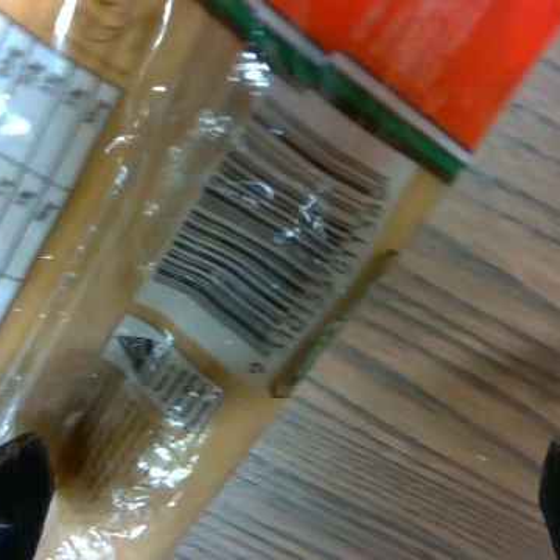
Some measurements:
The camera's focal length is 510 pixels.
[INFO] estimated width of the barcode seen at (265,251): 3.3 centimetres.
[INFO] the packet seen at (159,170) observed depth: 9.4 centimetres.
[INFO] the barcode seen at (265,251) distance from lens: 9.7 centimetres.
